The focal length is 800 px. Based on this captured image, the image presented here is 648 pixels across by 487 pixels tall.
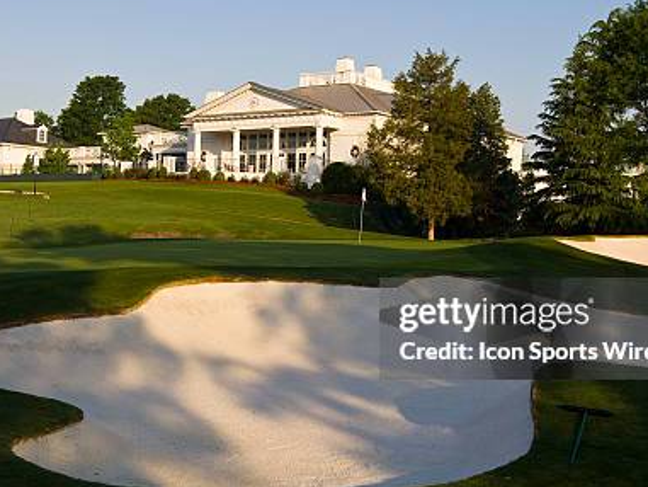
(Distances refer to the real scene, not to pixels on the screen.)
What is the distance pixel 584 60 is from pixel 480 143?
27.7 ft

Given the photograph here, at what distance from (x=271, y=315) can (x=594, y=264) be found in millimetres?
13250

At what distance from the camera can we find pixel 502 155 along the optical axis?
5590cm

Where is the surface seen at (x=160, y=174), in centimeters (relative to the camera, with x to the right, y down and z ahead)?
(-1443, -608, 7040)

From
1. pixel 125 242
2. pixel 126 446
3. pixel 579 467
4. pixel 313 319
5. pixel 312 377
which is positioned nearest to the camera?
pixel 579 467

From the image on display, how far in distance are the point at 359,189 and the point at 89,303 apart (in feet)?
164

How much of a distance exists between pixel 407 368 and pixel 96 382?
5.49m

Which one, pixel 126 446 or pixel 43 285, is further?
pixel 43 285

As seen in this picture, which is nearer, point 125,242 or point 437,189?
point 125,242

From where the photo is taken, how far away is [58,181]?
6937 centimetres

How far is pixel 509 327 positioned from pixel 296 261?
10179mm

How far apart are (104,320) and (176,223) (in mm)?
27763

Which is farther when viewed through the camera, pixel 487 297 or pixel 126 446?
pixel 487 297

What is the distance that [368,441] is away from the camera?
417 inches

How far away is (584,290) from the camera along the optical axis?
63.0 feet

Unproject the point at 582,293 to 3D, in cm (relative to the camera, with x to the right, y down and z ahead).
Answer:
(591, 115, 1879)

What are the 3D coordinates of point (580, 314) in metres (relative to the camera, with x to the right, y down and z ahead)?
(5.24, 1.44, 16.77)

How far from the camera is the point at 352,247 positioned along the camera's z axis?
3097cm

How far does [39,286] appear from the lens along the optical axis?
661 inches

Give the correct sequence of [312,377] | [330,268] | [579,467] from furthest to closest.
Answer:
[330,268] > [312,377] > [579,467]

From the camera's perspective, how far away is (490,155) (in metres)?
54.9

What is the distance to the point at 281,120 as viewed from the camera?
248 feet

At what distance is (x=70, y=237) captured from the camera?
1518 inches
